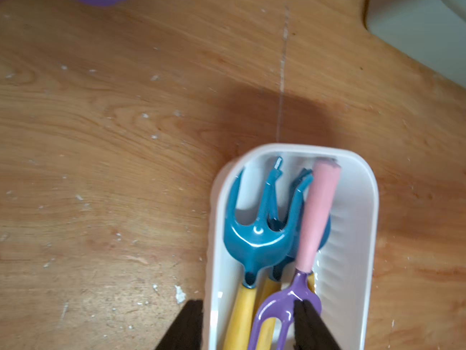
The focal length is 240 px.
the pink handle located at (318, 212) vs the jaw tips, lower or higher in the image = higher
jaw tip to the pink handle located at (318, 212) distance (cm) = 15.6
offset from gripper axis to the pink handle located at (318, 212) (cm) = right by 7.1, then down by 4.7
